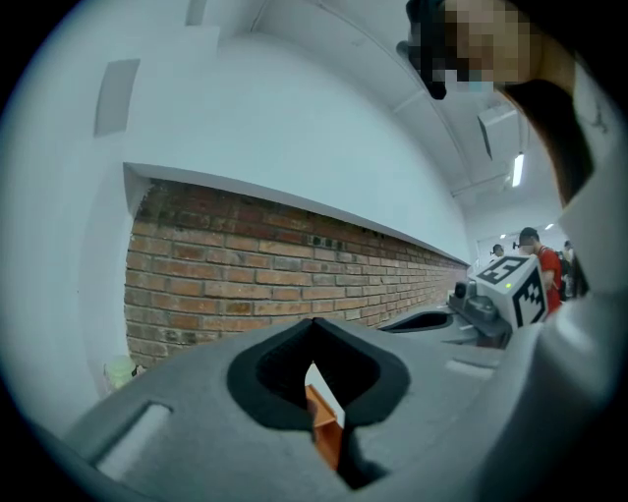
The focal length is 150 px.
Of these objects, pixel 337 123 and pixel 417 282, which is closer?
pixel 337 123

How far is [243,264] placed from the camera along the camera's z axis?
50.8 centimetres

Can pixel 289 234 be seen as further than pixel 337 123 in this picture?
No

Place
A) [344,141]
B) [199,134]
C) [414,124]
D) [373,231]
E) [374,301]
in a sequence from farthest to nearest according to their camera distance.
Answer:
1. [414,124]
2. [373,231]
3. [374,301]
4. [344,141]
5. [199,134]

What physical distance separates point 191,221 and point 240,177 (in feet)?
0.799

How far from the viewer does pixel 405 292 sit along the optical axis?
1.026 metres

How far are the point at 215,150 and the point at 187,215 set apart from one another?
9.63 inches

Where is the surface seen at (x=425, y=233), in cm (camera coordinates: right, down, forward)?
(91.3, -14.2, 104.7)

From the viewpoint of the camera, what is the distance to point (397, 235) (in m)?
0.880

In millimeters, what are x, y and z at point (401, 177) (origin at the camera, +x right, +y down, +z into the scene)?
(669, -562, 964)

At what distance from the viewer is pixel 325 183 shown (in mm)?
559

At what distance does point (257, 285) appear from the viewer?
0.527 meters

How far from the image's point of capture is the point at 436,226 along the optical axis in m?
1.285

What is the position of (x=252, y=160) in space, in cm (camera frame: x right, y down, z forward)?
(-20.2, -29.4, 41.7)

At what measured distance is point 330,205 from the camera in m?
0.557

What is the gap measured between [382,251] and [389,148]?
83.5 cm

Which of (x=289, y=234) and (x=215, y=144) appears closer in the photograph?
(x=215, y=144)

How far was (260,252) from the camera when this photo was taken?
1.796 ft

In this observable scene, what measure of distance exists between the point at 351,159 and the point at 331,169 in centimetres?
18.2

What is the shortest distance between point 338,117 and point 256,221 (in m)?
0.780

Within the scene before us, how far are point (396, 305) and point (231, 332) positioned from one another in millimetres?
1015

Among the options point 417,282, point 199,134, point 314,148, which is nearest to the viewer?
point 199,134

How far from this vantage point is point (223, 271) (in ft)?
1.544
